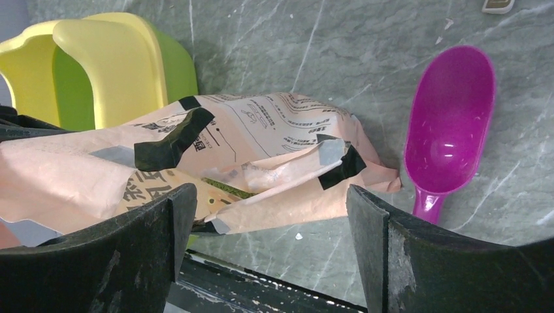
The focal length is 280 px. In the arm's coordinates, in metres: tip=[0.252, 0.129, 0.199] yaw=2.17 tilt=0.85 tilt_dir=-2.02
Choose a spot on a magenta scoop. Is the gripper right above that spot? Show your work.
Magenta scoop: pixel (453, 105)
Spot straight below the gripper: (277, 187)
Error right in the image ≈ 0.081 m
Error up in the image ≈ 0.046 m
Image right, in the arm's axes = (cos(yaw), sin(yaw)) = (cos(2.17), sin(2.17)) = (-0.564, 0.826)
Image up, in the arm's axes = (-sin(yaw), cos(yaw)) = (-0.826, -0.564)
Move = error right × image right + error up × image up = 0.081 × (-0.564, 0.826) + 0.046 × (-0.826, -0.564) = (-0.084, 0.041) m
Target = tip + move = (0.252, 0.129) + (-0.084, 0.041) = (0.168, 0.170) m
Distance to move = √((-0.084)² + 0.041²) = 0.093 m
Lined up (within 0.02 m)? 0.093 ≥ 0.02, so no
